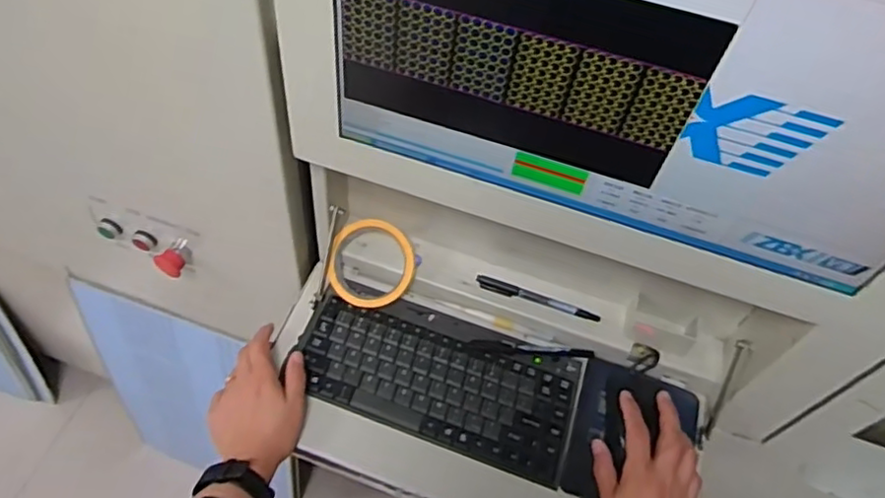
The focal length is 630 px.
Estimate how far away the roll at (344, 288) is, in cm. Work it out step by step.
Opposite edges: (326, 263), (417, 263)
Physical size parallel to the image plane ≈ 10.2 cm
Size in pixels = 417 - 326 = 91 px
Depth = focal length × physical size / size in pixels = 630 × 10.2 / 91 = 70.6 cm
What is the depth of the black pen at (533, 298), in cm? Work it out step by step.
Opposite edges: (475, 278), (600, 320)
Physical size parallel to the image plane ≈ 14.4 cm
Size in pixels = √((600 - 475)² + (320 - 278)²) = 132 px
Depth = focal length × physical size / size in pixels = 630 × 14.4 / 132 = 68.7 cm
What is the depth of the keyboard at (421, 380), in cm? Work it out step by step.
Opposite edges: (299, 338), (568, 429)
Physical size parallel to the image plane ≈ 29.9 cm
Size in pixels = √((568 - 299)² + (429 - 338)²) = 284 px
Depth = focal length × physical size / size in pixels = 630 × 29.9 / 284 = 66.3 cm
